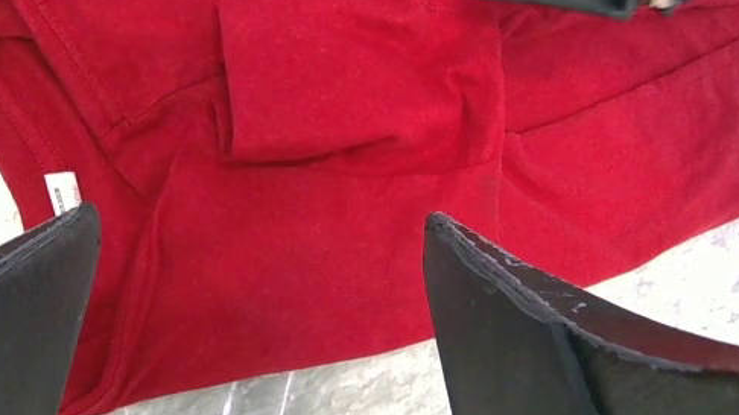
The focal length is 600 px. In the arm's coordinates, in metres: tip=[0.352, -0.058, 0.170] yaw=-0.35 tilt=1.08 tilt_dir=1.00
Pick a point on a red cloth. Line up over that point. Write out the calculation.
Red cloth: at (265, 96)
Spot straight below the gripper: (156, 236)
Offset right in the image ≈ 0.050 m
Offset up in the image ≈ 0.070 m
Image right, in the arm's axes = (cos(yaw), sin(yaw)) = (cos(-0.35), sin(-0.35)) = (0.939, -0.343)
Image up, in the arm's axes = (-sin(yaw), cos(yaw)) = (0.343, 0.939)
Move = offset right × image right + offset up × image up = 0.050 × (0.939, -0.343) + 0.070 × (0.343, 0.939) = (0.071, 0.049) m
Goal = tip + move = (0.352, -0.058) + (0.071, 0.049) = (0.423, -0.009) m
Length of the move = √(0.071² + 0.049²) = 0.086 m
Already lined up (within 0.02 m)? 0.086 ≥ 0.02, so no
